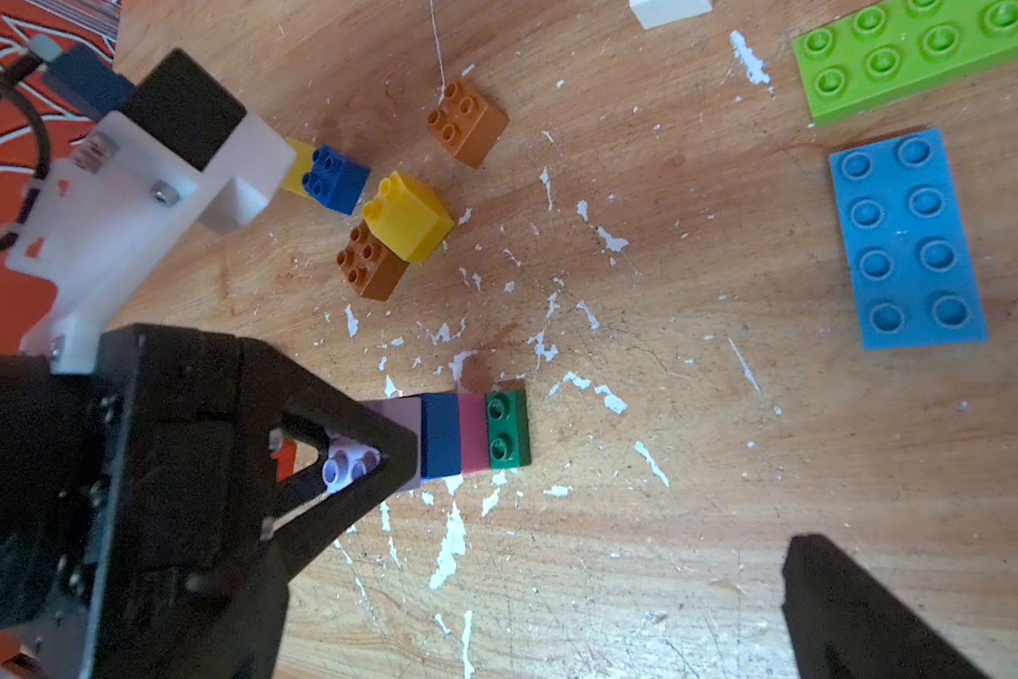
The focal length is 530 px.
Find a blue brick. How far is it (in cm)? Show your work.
Position in the image: (918, 304)
Endpoints: (889, 139), (926, 345)
Size in the image = sqrt((926 - 889)**2 + (345 - 139)**2) = 209 px
True size ~ 6.4 cm
Depth = focal length * true size / size in the image = 530 * 6.4 / 209 = 16.2 cm
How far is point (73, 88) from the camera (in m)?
0.15
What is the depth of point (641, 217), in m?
0.23
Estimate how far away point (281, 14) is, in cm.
45.9
